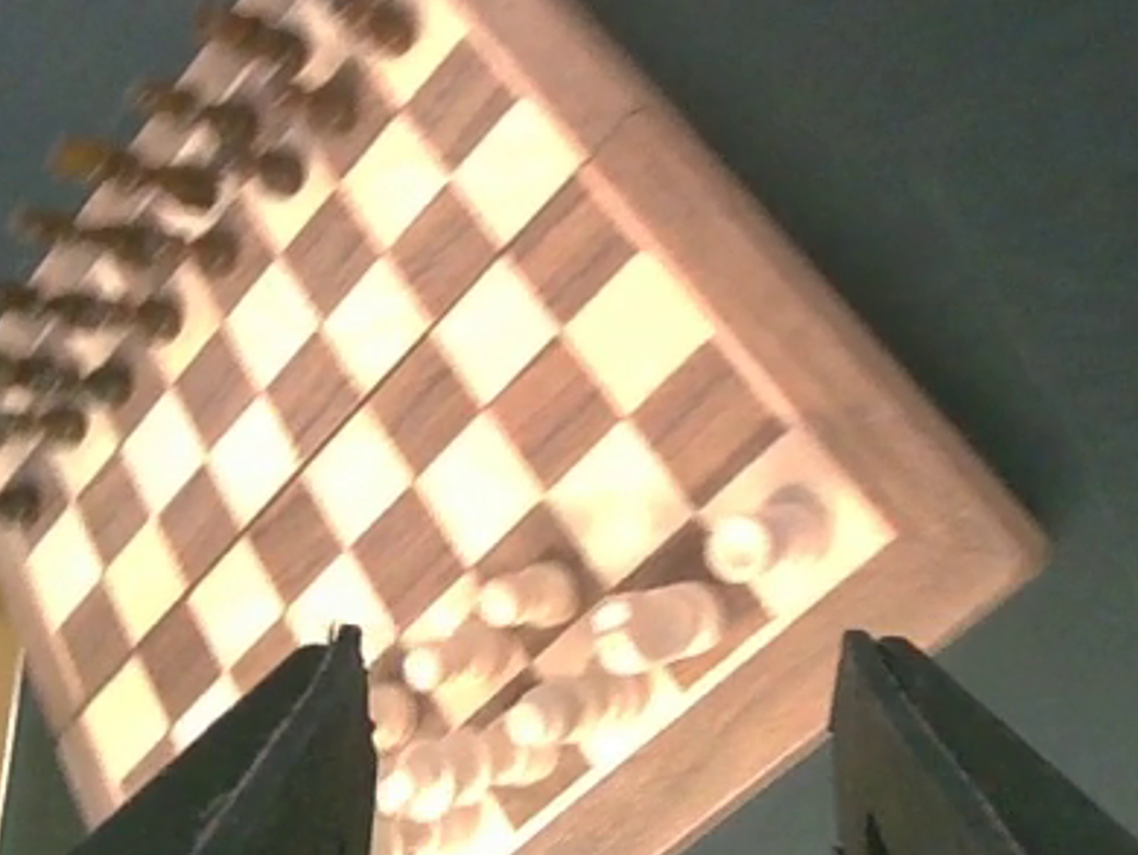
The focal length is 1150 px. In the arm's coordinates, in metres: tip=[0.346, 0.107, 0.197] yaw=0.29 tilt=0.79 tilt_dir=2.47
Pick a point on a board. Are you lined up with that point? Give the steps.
Board: at (436, 360)
Where the gripper would land, going straight down: (998, 575)
Error right in the picture ~ -0.145 m
Error up in the picture ~ 0.053 m
Picture right, in the arm's axes = (cos(yaw), sin(yaw)) = (cos(0.29), sin(0.29)) = (0.958, 0.286)
Picture up, in the arm's axes = (-sin(yaw), cos(yaw)) = (-0.286, 0.958)
Move = error right * picture right + error up * picture up = -0.145 * (0.958, 0.286) + 0.053 * (-0.286, 0.958) = (-0.154, 0.009) m
New position = tip + move = (0.346, 0.107) + (-0.154, 0.009) = (0.192, 0.116) m
Length of the move = sqrt((-0.154)**2 + 0.009**2) = 0.154 m
Lined up (within 0.02 m)? 0.154 >= 0.02, so no
